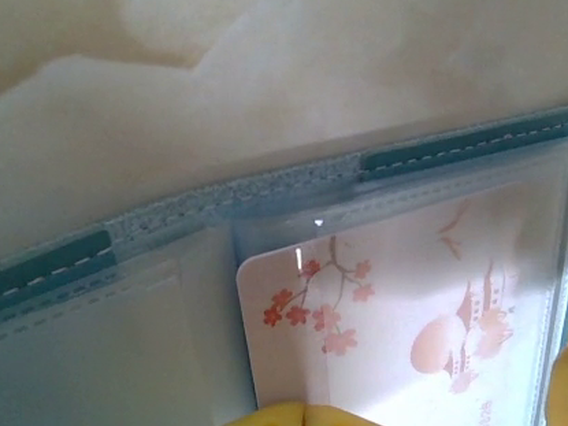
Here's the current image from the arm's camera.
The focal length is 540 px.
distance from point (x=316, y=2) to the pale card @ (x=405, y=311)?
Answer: 2.1 inches
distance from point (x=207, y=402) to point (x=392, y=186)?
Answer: 1.9 inches
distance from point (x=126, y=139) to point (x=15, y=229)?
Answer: 0.8 inches
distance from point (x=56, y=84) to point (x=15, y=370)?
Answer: 1.6 inches
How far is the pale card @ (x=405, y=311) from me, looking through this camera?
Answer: 3.8 inches
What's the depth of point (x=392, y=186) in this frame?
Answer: 3.6 inches
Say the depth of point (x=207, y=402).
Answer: 3.5 inches
